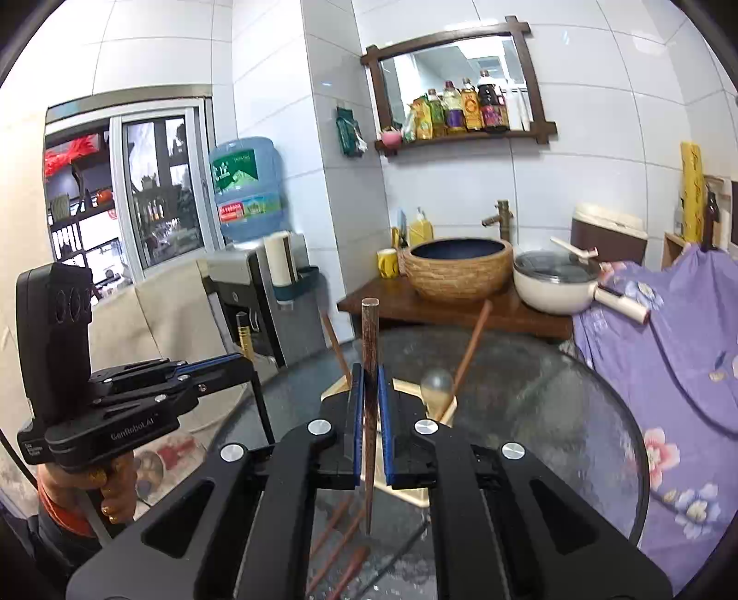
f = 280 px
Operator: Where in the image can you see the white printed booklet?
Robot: I can't see the white printed booklet here.
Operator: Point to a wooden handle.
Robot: 473,344
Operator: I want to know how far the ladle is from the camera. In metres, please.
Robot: ~0.284 m.
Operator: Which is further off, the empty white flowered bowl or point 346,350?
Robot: I can't find the empty white flowered bowl in this picture.
